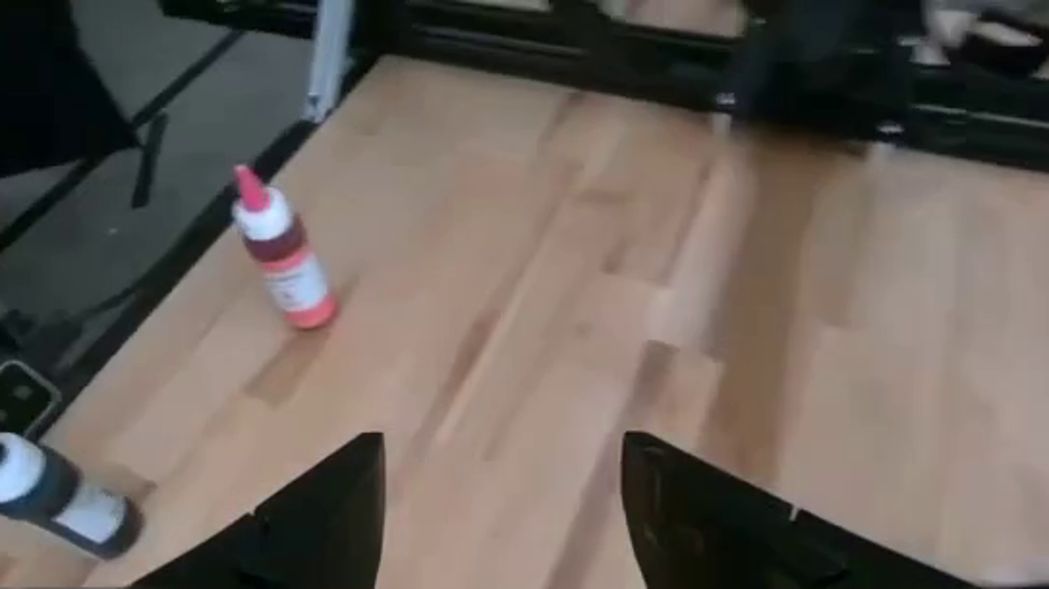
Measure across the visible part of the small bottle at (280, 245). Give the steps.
Actual size ≈ 3.0 cm
Opposite edges: (256, 258), (304, 233)
Apparent size = sqrt((304 - 256)^2 + (258 - 233)^2) = 54 px
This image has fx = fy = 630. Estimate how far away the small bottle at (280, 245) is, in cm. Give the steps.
Distance = focal length * actual size / apparent size = 630 * 3.0 / 54 = 35.0 cm
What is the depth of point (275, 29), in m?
0.691
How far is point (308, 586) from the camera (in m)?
0.065
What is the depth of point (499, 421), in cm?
35.4
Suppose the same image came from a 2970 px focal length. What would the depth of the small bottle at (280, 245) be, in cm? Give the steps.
Distance = focal length * actual size / apparent size = 2970 * 3.0 / 54 = 165.0 cm
